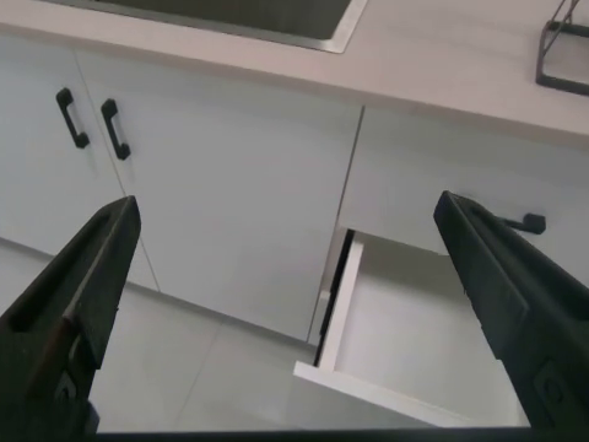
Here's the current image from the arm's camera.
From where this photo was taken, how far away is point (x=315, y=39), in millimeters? 480 millimeters
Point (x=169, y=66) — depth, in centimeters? 45.9 centimeters
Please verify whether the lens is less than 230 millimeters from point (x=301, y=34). nope
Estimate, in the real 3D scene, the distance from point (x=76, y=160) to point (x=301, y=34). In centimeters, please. 42.9 centimeters
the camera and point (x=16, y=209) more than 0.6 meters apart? yep
